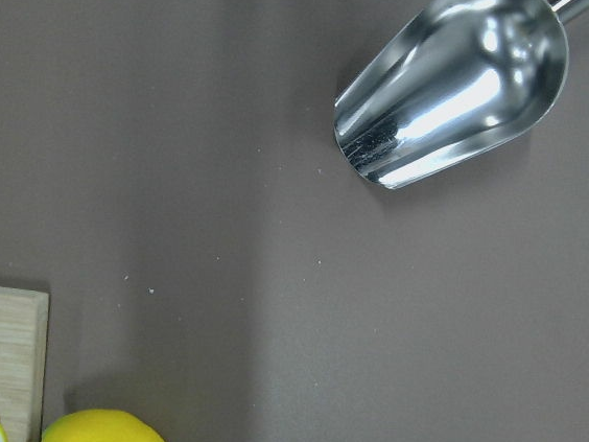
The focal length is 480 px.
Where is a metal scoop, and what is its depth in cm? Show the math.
Pixel: (455, 86)
Edge pixels: (430, 3), (543, 116)
Size in the image = sqrt((543 - 430)**2 + (116 - 3)**2) = 160 px
Real size ~ 9.8 cm
Depth = focal length * real size / size in the image = 480 * 9.8 / 160 = 29.4 cm
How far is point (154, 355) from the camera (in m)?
0.34
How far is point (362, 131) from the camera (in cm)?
32.2
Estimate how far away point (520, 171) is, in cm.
33.8
